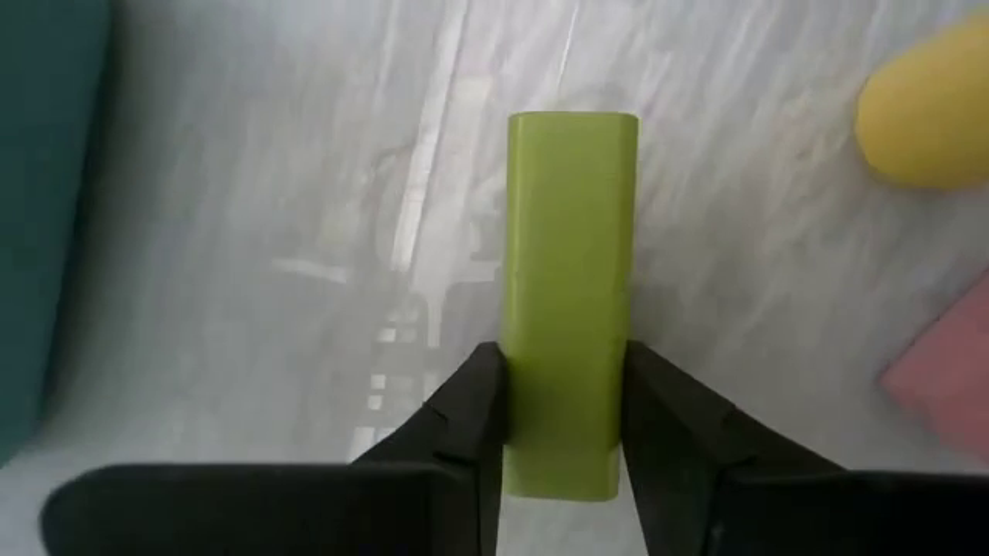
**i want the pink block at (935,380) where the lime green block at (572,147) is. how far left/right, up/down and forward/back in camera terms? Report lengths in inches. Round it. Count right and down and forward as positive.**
-3, -2, 0

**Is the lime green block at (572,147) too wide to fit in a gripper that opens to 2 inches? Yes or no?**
no

